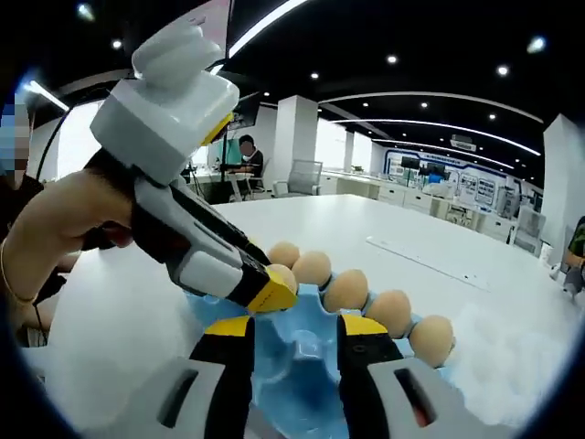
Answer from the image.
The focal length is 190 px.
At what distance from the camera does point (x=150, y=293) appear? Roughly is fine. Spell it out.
Seven inches
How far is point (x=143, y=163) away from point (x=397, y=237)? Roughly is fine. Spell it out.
Twenty inches
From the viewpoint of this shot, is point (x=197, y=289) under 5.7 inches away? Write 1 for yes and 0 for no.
1
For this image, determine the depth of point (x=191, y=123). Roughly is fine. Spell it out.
Three inches
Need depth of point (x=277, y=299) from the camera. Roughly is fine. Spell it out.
Five inches
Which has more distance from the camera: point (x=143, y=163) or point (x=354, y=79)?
Point (x=354, y=79)
